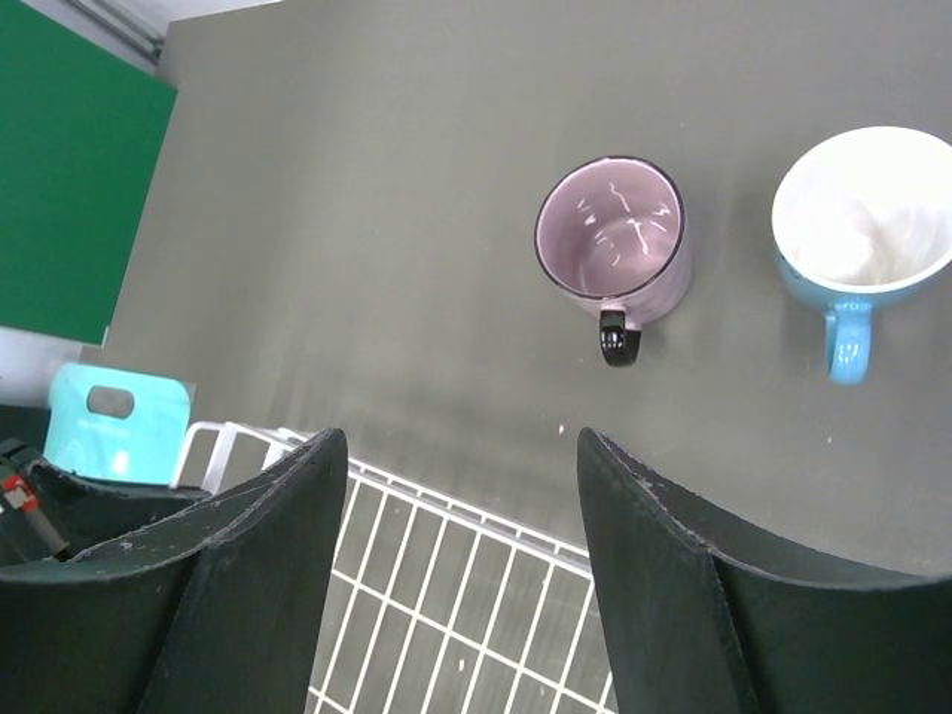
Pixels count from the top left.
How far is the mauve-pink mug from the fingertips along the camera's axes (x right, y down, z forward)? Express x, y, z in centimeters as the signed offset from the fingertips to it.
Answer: (10.2, -11.8, 27.5)
